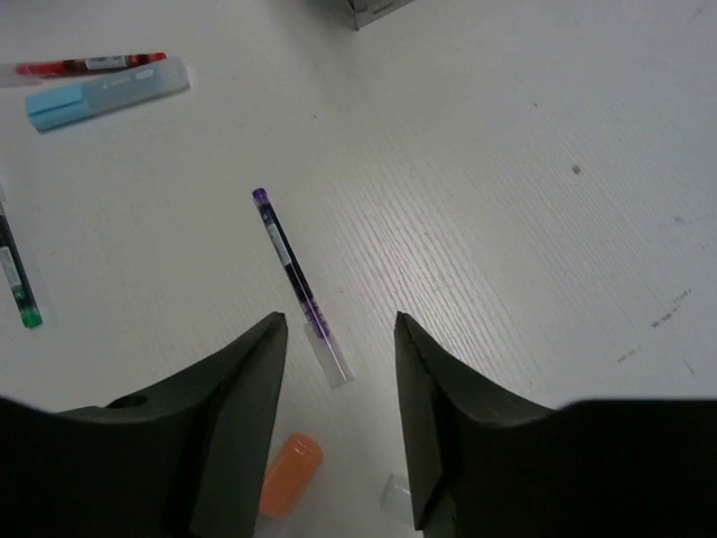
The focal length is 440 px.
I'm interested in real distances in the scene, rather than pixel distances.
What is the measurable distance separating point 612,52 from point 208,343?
353 millimetres

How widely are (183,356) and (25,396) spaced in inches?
4.18

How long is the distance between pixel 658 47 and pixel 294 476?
38.7 centimetres

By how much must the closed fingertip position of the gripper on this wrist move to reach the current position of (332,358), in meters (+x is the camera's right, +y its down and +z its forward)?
(-0.011, 0.036, 0.129)

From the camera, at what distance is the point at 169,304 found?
0.954 feet

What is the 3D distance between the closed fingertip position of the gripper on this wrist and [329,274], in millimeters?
143

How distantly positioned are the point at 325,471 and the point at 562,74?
31.7 cm

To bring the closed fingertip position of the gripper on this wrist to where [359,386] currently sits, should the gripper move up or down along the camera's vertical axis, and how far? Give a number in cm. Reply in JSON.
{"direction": "down", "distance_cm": 5.2}

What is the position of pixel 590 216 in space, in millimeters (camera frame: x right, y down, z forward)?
(155, -39, 292)

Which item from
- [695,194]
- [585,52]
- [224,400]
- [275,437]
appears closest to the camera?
[224,400]

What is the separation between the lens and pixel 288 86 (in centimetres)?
32.2

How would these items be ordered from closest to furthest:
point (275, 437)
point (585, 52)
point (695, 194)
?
point (275, 437), point (695, 194), point (585, 52)

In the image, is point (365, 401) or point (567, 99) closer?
point (365, 401)

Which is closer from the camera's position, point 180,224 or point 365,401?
point 365,401

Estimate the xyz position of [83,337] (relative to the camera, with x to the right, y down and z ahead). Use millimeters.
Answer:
(-183, 41, 288)

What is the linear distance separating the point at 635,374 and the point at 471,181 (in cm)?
16.1

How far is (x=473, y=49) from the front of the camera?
0.323 m

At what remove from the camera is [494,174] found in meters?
0.301

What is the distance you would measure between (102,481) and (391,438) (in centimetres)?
23.4

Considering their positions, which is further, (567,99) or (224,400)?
(567,99)

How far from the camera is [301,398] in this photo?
274 mm

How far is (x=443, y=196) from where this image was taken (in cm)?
29.9

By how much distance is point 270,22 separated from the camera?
0.335 m

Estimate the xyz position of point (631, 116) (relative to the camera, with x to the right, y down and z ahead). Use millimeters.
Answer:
(192, -113, 306)

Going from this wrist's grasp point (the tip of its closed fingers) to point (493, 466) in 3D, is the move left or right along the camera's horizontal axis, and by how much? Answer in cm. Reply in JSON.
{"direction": "right", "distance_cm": 2.2}

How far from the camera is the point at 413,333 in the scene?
0.127 meters

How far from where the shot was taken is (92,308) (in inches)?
11.52
